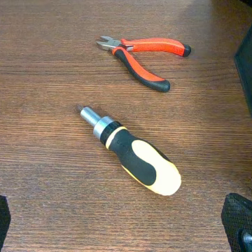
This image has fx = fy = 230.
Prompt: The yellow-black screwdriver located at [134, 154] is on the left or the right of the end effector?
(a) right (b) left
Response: (a) right

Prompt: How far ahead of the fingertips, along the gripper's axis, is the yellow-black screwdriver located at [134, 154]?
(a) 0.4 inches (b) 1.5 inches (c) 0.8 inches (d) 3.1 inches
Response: (d) 3.1 inches

